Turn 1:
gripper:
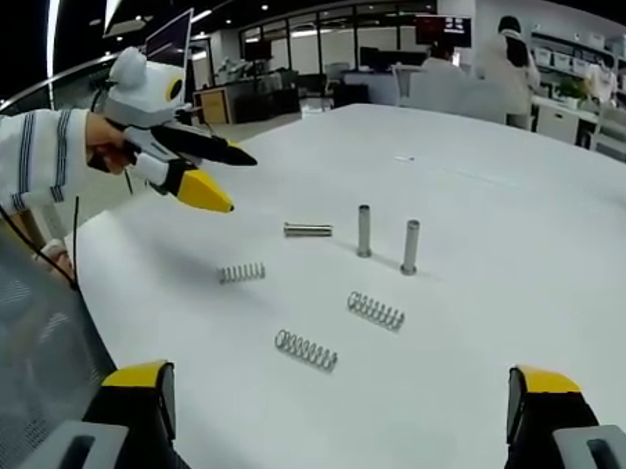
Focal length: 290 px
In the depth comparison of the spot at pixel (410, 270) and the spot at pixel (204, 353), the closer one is the spot at pixel (204, 353).
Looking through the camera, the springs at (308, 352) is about 0.223 meters away.
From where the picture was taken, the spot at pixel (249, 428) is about 0.171 meters away.
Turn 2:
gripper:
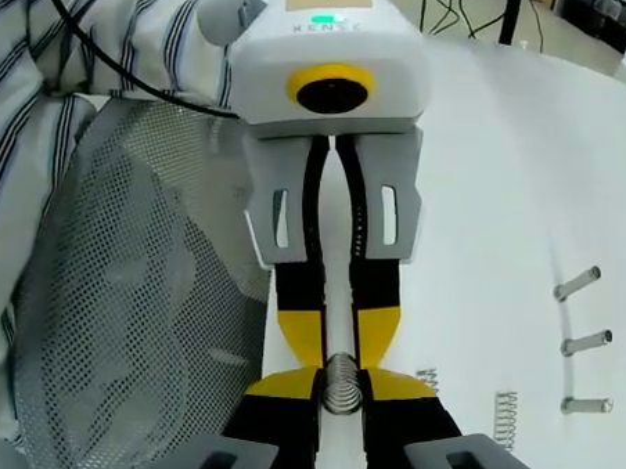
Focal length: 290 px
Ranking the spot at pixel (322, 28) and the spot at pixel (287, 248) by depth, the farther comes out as the spot at pixel (287, 248).
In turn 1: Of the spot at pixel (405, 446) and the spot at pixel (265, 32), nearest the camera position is the spot at pixel (405, 446).
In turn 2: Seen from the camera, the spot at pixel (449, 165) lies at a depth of 0.282 meters.
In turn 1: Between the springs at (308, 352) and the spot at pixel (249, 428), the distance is 0.079 meters.
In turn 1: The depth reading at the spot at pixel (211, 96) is 4.414 meters.
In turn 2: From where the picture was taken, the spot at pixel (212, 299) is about 0.245 meters away.
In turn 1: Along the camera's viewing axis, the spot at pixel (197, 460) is 0.148 meters out.
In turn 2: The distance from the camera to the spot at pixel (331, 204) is 0.282 meters.
